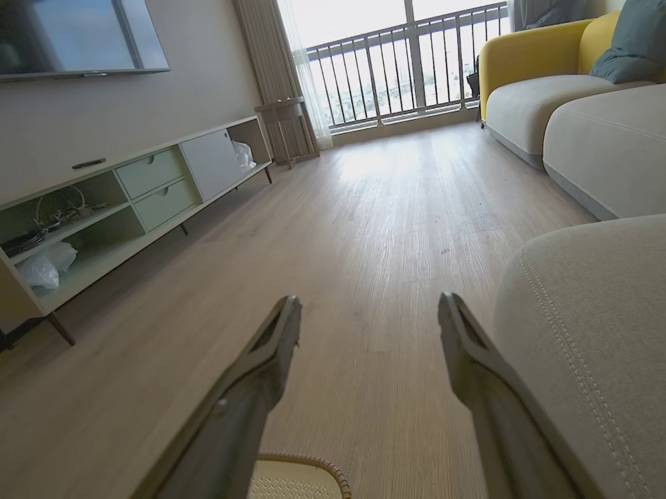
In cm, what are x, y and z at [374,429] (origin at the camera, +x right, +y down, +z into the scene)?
(7.8, 33.3, 62.8)

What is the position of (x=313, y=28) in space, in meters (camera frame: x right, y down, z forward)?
(-0.170, -2.009, 3.089)

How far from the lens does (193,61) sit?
235.0 centimetres

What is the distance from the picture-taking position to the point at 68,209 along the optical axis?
1345 mm

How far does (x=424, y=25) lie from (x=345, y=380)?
126.05 inches

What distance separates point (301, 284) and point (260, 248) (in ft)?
1.433

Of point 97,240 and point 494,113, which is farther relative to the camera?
point 494,113

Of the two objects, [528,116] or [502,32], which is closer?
[528,116]

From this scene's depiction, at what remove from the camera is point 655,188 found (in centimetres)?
67.4

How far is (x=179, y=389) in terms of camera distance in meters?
0.858

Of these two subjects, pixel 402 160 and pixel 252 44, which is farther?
pixel 252 44

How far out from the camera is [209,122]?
2434 mm

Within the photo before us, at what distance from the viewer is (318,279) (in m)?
1.154

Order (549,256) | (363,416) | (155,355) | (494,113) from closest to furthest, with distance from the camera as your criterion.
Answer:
(549,256) < (363,416) < (155,355) < (494,113)

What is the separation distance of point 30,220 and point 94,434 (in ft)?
2.760

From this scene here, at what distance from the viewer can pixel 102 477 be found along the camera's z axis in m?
0.693

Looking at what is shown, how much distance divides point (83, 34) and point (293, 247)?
4.409 ft

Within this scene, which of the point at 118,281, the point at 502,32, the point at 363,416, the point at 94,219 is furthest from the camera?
the point at 502,32

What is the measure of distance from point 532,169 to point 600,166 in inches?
27.37

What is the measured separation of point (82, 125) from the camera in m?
1.598

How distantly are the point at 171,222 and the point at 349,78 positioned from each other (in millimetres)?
2366

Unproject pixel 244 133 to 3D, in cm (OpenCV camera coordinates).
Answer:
(-58.7, -78.0, 235.0)

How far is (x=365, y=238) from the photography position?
4.419 ft
